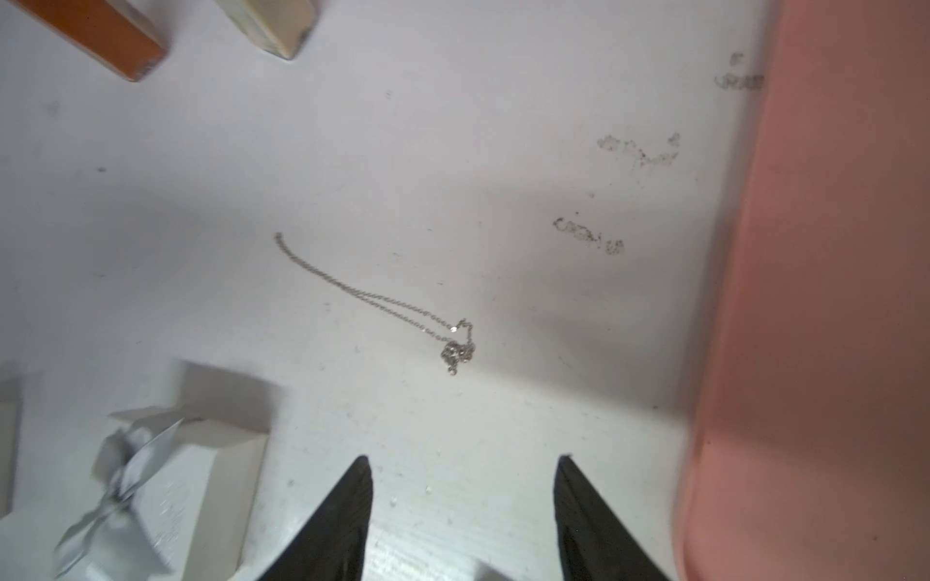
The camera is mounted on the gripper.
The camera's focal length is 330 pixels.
Q: Which direction, right or left, gets the ribboned box @ 165,483 over to the pink tray @ 830,302?
A: right
Q: In image coordinates, must the pink tray @ 830,302 move up or down to reach the ribboned box @ 165,483?
A: down
